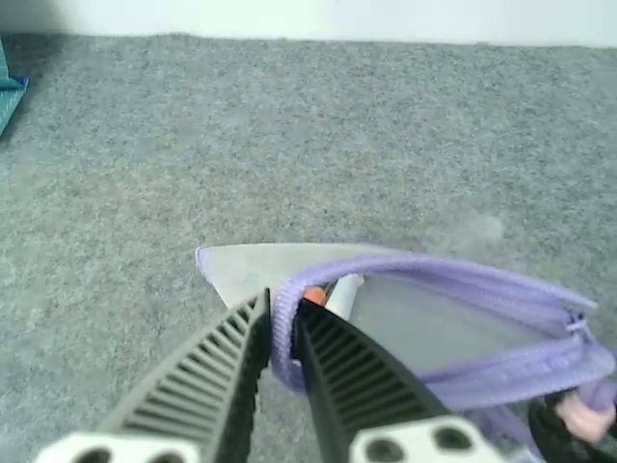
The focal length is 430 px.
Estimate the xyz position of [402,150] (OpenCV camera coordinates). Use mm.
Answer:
(87, -73, 394)

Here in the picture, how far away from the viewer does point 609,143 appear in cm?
41.3

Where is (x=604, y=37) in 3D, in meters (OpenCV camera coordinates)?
(0.331, -0.216, 0.480)

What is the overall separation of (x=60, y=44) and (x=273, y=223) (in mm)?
295

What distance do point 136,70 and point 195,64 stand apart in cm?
5.6

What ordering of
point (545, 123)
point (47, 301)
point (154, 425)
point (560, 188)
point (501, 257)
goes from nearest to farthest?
point (154, 425) < point (47, 301) < point (501, 257) < point (560, 188) < point (545, 123)

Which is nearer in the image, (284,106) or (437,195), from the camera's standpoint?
(437,195)

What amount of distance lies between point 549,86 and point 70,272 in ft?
1.56

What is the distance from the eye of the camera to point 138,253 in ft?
1.08

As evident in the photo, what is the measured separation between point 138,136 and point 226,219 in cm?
11.7

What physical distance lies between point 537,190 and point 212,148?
0.939 feet

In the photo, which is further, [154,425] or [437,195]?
[437,195]

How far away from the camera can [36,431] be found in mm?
267

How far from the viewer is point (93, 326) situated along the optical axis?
0.30 m

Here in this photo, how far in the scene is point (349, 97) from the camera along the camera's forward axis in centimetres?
42.3

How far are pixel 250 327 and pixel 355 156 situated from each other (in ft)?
0.97

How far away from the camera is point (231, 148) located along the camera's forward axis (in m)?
0.38

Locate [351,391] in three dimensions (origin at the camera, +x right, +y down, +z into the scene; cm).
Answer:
(0.9, 3.3, 9.1)

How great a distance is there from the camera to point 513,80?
0.45 m

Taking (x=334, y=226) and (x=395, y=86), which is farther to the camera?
(x=395, y=86)

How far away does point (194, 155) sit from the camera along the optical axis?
1.237 feet

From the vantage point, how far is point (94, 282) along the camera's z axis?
31.6cm

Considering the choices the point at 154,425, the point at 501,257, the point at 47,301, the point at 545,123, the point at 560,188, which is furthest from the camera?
the point at 545,123
